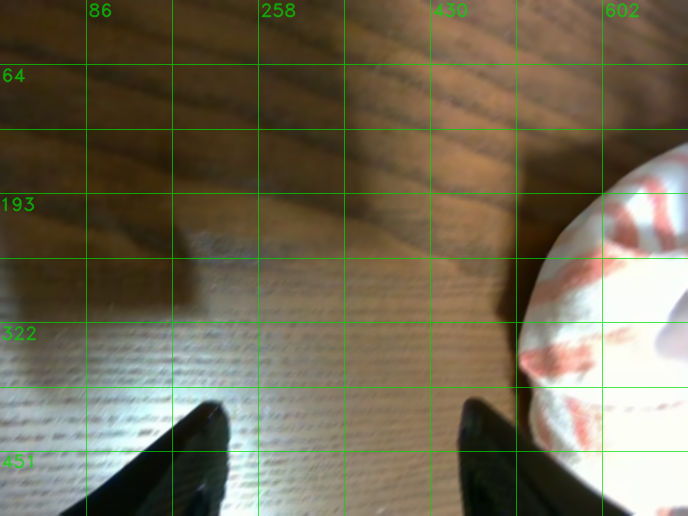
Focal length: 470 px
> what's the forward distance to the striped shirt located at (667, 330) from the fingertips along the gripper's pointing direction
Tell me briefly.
Around 39 mm to go.
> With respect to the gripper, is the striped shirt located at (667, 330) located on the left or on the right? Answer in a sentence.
I'm going with right.
